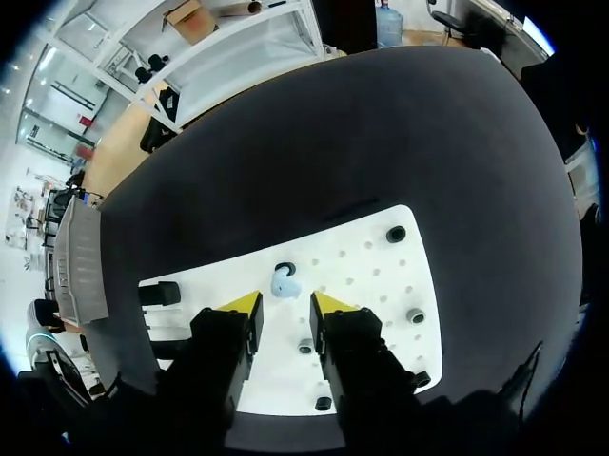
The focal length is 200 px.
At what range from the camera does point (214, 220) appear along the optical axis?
0.584 ft

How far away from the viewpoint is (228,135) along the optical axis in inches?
7.72

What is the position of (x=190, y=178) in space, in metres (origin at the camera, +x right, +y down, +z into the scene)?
(-0.112, -0.048, 0.199)

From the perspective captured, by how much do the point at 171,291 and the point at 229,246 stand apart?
0.072 m

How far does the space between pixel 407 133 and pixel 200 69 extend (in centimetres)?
181.6

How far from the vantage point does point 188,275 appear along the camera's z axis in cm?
16.8

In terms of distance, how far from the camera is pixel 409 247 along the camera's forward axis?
0.409 feet

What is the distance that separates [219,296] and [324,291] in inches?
3.48

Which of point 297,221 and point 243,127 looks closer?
point 297,221

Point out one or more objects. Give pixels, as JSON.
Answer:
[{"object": "light blue earbud", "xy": [284, 284]}]

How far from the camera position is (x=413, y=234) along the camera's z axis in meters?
0.126

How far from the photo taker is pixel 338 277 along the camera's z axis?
0.134 m

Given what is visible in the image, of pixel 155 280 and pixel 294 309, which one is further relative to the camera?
pixel 155 280

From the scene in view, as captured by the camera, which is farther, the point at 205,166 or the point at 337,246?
the point at 205,166

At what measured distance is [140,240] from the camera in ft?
0.685

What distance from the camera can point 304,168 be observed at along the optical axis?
0.164 m

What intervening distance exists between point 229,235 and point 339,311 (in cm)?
11.7

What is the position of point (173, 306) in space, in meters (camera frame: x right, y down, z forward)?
(-0.122, 0.087, 0.167)
